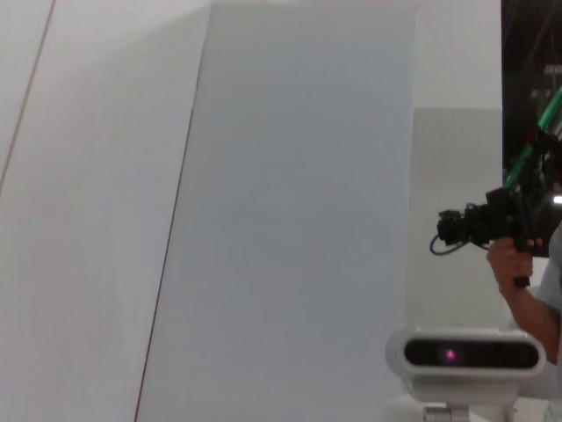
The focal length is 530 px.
The z-distance from the camera to the point at (126, 293) is 28.6in.
The z-distance from the camera to the point at (152, 345) is 31.3in.
The z-distance from the camera to the point at (433, 91) is 78.6in.
